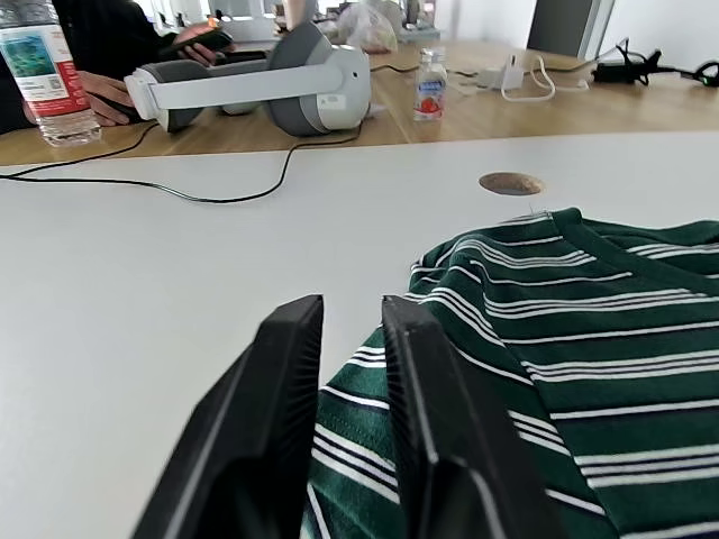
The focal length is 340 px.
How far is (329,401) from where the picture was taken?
0.119 metres

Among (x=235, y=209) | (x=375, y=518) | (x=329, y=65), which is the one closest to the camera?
(x=375, y=518)

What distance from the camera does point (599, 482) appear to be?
9.6cm

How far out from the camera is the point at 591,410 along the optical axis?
0.370 feet

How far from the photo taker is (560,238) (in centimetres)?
19.6

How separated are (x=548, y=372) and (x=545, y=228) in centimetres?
10.5

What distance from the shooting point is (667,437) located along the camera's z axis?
4.11 inches

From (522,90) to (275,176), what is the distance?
0.442 m

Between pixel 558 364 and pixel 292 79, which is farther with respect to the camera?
pixel 292 79

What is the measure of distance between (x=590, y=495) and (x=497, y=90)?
0.585 m

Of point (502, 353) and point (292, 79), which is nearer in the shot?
point (502, 353)

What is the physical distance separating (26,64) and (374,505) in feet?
1.698

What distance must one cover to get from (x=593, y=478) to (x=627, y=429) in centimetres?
2.3

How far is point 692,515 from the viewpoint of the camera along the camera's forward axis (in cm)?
8.8

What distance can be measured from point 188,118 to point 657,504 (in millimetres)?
508

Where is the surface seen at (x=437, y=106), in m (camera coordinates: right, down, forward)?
(0.095, -0.230, 0.431)

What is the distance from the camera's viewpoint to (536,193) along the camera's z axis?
262 millimetres

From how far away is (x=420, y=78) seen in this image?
1.390 ft

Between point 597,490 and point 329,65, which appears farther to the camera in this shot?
point 329,65

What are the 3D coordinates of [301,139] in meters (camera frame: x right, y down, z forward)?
(-0.067, -0.162, 0.373)

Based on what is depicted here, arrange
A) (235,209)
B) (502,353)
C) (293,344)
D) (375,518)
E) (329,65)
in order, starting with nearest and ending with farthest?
1. (293,344)
2. (375,518)
3. (502,353)
4. (235,209)
5. (329,65)

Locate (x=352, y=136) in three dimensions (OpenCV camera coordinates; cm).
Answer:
(-1.1, -16.8, 37.9)

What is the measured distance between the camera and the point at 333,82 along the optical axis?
35.8 cm
